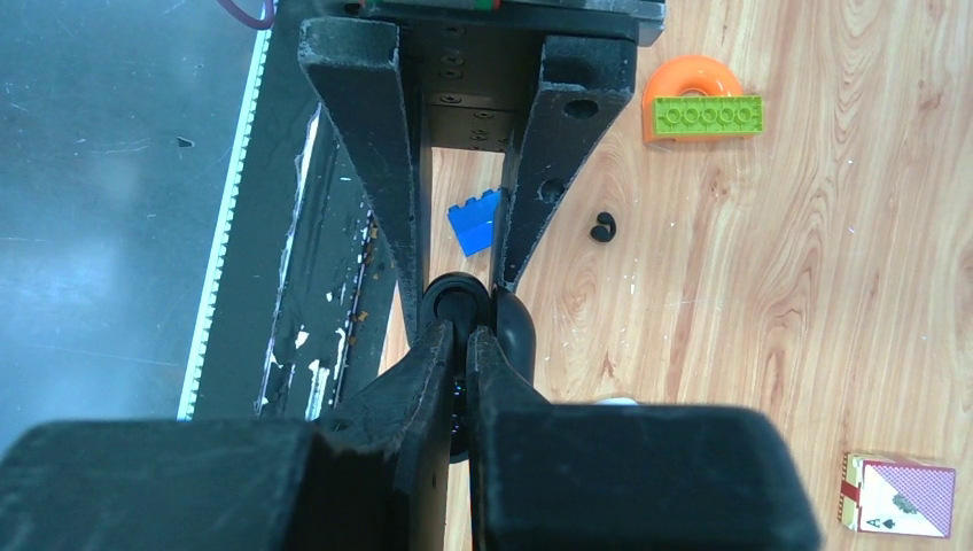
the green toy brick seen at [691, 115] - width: 0.03 m
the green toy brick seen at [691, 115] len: 0.10 m
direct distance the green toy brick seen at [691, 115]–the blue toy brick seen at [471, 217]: 0.21 m
